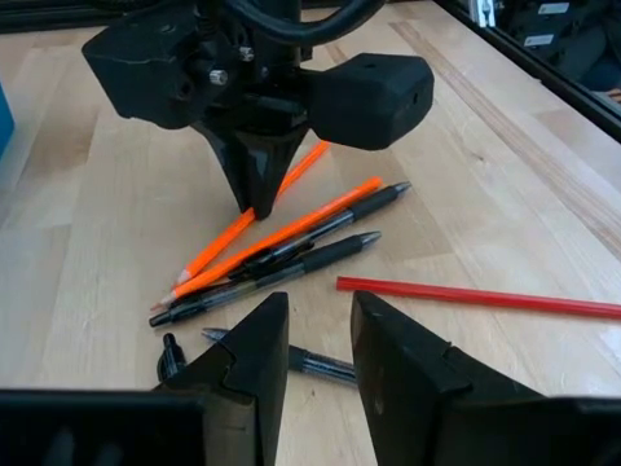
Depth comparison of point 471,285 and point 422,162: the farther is point 422,162.
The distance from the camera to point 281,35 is 16.7 centimeters.
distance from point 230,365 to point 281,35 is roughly 14.3 centimeters
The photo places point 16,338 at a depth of 20.5 centimeters.
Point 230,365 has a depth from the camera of 6.4 centimeters.
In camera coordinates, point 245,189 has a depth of 26.7 centimeters.
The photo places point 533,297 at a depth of 23.5 centimeters.
